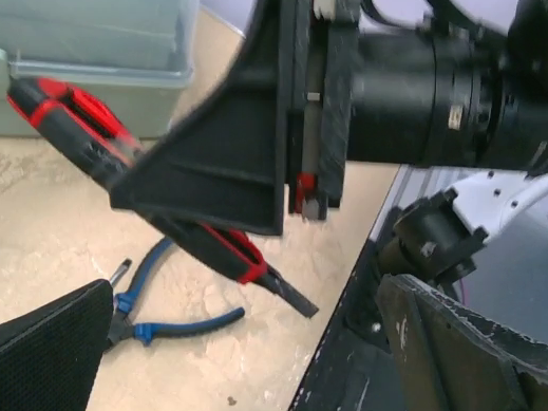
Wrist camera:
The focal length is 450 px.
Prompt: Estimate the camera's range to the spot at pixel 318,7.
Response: 15.1 cm.

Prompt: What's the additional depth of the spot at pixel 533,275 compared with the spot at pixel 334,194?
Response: 47.3 cm.

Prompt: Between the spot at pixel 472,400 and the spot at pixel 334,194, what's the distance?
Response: 10.1 cm.

